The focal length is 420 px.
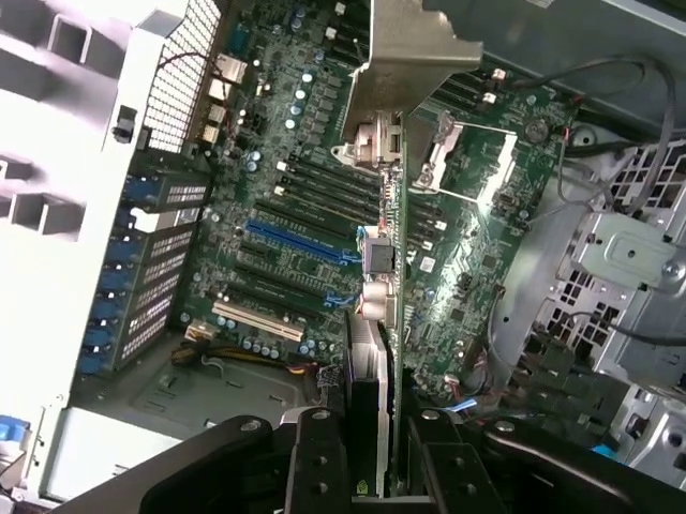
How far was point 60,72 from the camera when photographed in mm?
374

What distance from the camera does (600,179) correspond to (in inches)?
15.65

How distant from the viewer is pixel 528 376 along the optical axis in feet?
1.144

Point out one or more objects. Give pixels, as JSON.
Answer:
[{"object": "card", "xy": [387, 310]}]

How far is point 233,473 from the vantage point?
0.092 metres

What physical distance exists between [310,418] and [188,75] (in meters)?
0.279

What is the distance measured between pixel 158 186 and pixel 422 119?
0.228 meters

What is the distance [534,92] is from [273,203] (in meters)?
0.252

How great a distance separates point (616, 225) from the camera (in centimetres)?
31.2

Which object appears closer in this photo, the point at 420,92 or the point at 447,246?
the point at 420,92

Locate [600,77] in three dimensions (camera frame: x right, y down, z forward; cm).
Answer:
(20.0, -14.3, 32.3)

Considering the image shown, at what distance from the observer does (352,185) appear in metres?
0.380

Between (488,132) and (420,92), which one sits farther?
(488,132)

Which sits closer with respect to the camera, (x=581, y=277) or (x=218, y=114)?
(x=218, y=114)

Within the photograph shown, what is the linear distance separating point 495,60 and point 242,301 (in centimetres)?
31.1

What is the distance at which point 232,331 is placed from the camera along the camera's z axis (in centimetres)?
40.2

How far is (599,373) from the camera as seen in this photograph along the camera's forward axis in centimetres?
33.8

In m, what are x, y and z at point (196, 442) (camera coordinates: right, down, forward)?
(-0.032, 0.040, 0.092)
